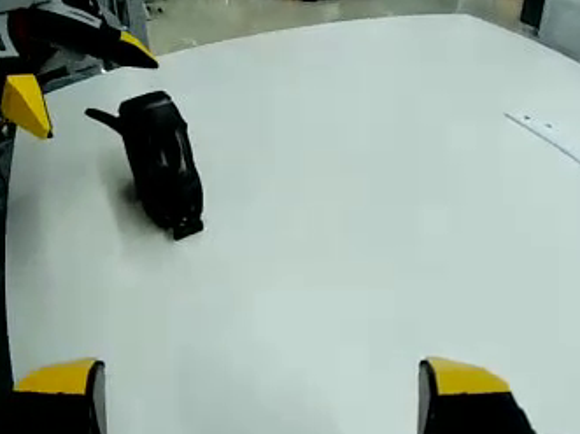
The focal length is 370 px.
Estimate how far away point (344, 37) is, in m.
0.65
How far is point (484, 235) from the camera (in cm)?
25.8
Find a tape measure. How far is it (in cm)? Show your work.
Location: (162, 163)
Edges: (125, 100), (203, 228)
Span in the image = √((203 − 125)² + (228 − 100)²) = 150 px
Real span ≈ 11.3 cm
Distance = focal length × real span ÷ span in the image = 370 × 11.3 ÷ 150 = 27.9 cm
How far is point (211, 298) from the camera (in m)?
0.23
